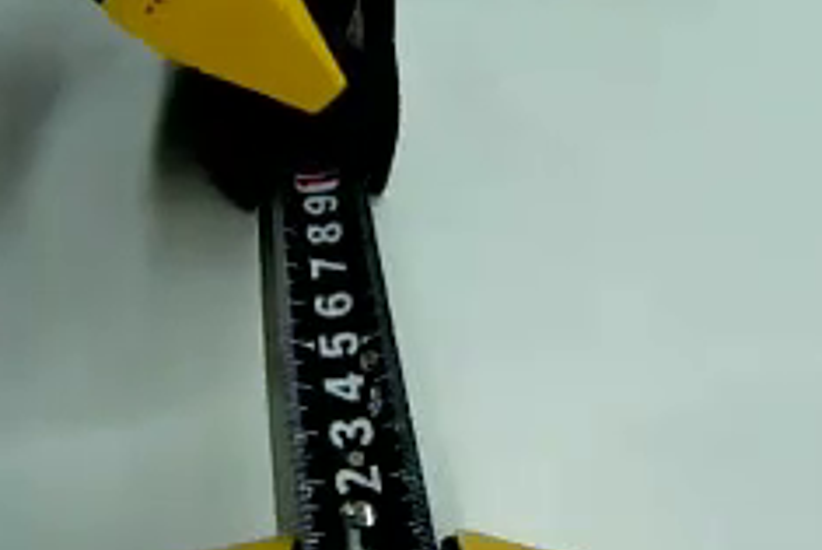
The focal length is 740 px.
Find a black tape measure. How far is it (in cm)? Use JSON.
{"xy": [355, 506], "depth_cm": 11.5}
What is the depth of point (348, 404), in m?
0.129
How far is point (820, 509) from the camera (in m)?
0.129
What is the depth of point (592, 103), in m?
0.222
